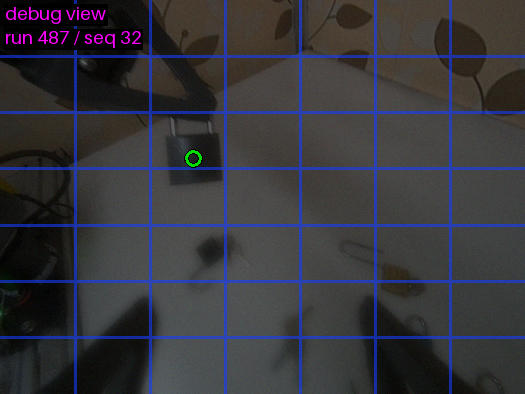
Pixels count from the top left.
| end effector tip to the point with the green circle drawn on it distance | 8.4 centimetres |
